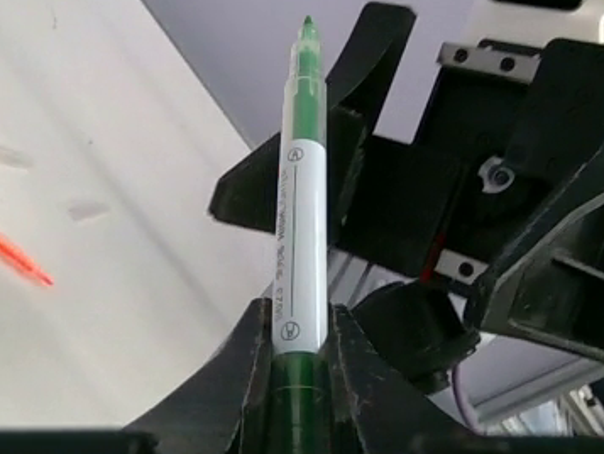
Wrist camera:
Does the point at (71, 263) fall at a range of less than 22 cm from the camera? no
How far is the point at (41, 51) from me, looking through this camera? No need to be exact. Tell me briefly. It's roughly 53 cm from the lens.
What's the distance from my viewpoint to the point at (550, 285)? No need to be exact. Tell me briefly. About 17 cm from the camera.
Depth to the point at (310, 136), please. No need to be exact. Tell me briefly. About 14 cm.
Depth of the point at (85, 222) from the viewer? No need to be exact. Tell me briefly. Its depth is about 47 cm.
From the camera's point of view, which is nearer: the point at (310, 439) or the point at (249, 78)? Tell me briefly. The point at (310, 439) is closest.
